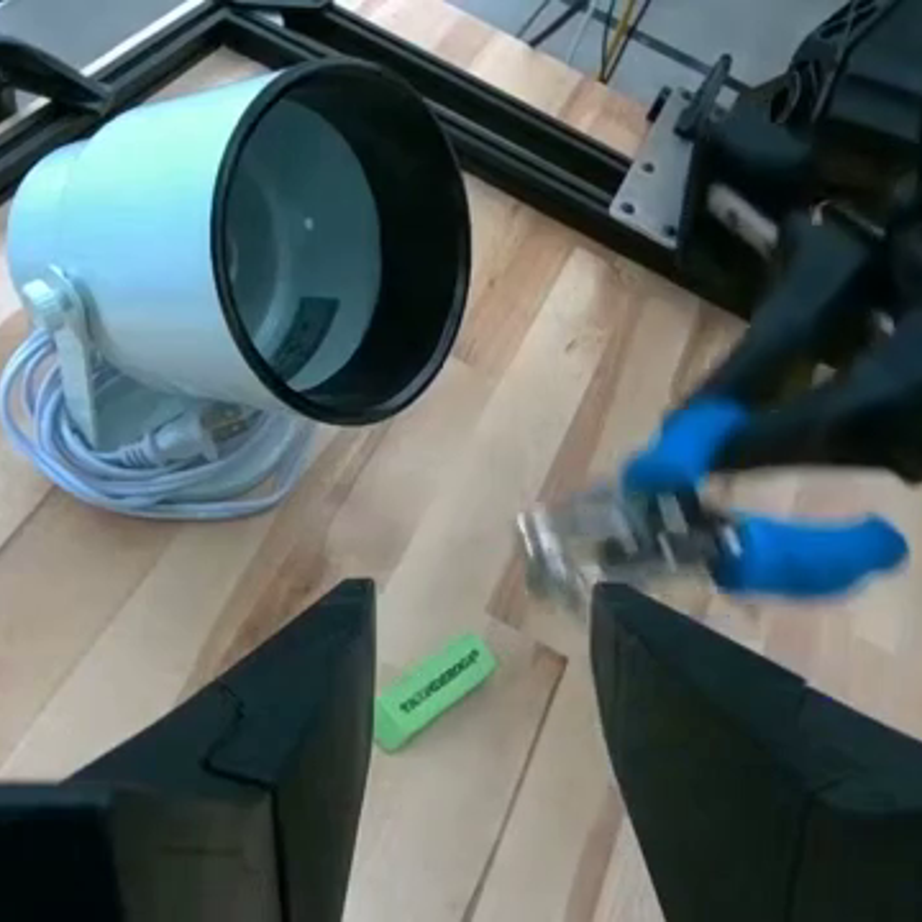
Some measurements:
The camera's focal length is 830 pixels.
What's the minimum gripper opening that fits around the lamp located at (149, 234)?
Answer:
148 mm
